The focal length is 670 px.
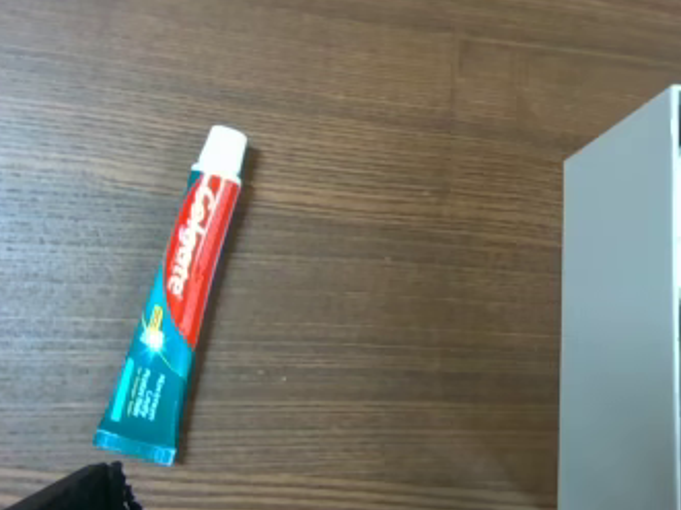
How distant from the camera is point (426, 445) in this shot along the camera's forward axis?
307 millimetres

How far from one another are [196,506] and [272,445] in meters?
0.040

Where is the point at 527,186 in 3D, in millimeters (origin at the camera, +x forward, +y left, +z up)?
(329, -95, 35)

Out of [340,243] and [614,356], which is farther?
[340,243]

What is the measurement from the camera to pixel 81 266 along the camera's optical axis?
0.309 metres

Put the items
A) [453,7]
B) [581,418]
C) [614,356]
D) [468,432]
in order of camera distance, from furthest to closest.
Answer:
[453,7] > [468,432] > [581,418] > [614,356]

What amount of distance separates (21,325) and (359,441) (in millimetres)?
151

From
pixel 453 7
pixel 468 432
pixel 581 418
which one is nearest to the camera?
pixel 581 418

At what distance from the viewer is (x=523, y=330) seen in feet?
1.041

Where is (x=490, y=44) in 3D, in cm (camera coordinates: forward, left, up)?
(33.9, -7.8, 10.9)

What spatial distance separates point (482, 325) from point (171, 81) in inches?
7.25

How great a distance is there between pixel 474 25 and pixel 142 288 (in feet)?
0.675

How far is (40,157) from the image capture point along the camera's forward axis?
0.315 meters

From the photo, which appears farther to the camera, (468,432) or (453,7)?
(453,7)

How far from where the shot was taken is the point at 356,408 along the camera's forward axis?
1.008 feet

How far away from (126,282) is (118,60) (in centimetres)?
10.2

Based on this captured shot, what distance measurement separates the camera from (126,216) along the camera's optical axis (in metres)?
0.313

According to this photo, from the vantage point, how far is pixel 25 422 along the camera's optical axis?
0.978 ft

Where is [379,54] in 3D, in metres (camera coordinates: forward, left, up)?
(0.333, -0.020, 0.099)

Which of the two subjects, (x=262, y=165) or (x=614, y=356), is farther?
(x=262, y=165)

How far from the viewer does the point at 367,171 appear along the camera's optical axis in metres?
0.324

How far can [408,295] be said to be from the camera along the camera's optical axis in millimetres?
316

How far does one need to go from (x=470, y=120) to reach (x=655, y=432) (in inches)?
6.99
